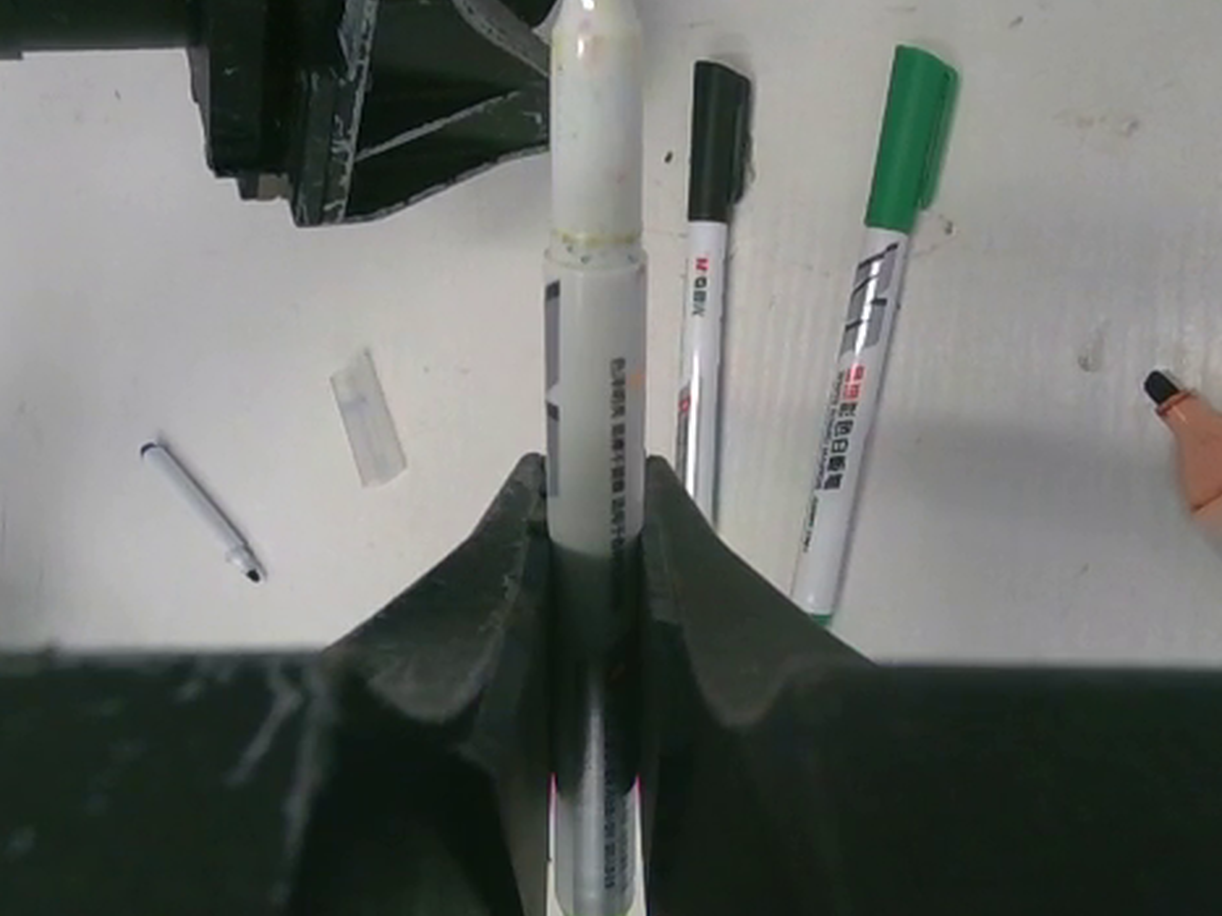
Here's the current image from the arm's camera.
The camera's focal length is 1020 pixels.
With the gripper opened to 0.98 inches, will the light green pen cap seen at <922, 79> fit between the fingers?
yes
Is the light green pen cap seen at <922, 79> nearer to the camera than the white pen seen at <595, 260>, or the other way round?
the white pen
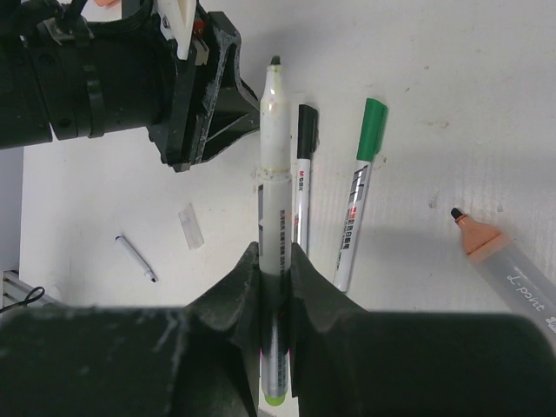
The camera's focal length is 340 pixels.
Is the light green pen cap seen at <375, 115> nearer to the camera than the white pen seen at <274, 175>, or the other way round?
the white pen
